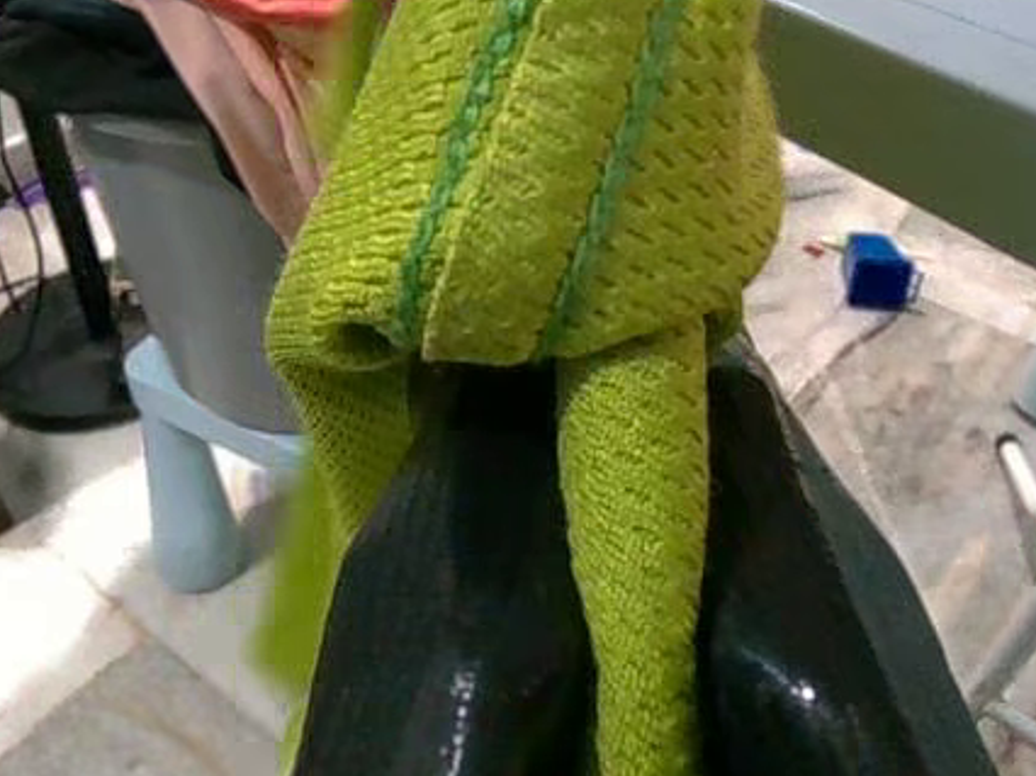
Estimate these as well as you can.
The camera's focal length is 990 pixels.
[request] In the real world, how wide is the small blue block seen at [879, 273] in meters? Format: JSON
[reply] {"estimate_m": 0.093}
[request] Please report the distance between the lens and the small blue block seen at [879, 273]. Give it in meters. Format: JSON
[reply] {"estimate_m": 1.315}
